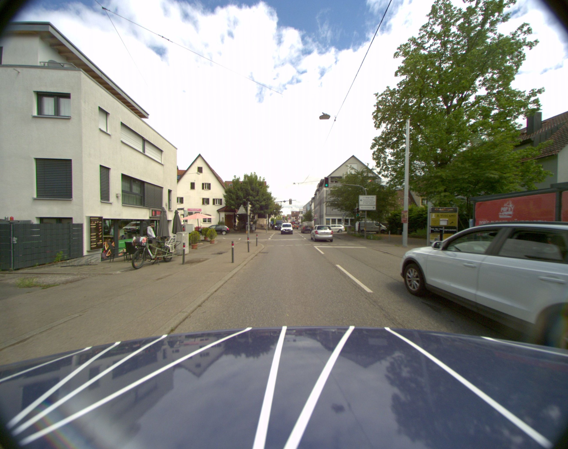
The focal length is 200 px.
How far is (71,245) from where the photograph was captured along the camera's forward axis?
315 inches

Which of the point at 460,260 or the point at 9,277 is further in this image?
the point at 9,277

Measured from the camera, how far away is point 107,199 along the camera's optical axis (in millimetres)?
9864

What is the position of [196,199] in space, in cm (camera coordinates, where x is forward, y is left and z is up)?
(3290, 1458, 454)

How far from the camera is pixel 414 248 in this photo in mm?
12814

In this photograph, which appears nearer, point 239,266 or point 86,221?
point 239,266

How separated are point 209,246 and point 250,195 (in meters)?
16.5

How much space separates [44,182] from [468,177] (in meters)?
22.5

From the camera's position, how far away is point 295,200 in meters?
34.6

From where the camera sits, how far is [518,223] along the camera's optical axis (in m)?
7.54

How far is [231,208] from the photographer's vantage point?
101 feet

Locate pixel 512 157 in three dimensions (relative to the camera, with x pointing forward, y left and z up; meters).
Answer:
(12.36, -14.09, 4.25)

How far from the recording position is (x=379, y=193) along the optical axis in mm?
19536

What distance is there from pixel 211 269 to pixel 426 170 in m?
17.4

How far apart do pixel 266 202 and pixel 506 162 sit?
2530 centimetres

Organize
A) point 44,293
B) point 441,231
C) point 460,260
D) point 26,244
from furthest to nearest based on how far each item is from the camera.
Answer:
point 441,231
point 26,244
point 44,293
point 460,260

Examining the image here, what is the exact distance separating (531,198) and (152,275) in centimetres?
1356

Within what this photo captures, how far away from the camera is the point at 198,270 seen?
7.53m

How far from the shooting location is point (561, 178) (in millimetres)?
16019

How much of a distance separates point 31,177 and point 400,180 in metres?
23.6

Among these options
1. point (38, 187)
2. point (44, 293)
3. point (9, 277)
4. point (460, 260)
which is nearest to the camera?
point (460, 260)

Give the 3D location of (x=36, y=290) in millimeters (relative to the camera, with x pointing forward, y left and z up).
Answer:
(5173, 6457, -1650)

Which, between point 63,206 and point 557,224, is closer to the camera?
point 557,224
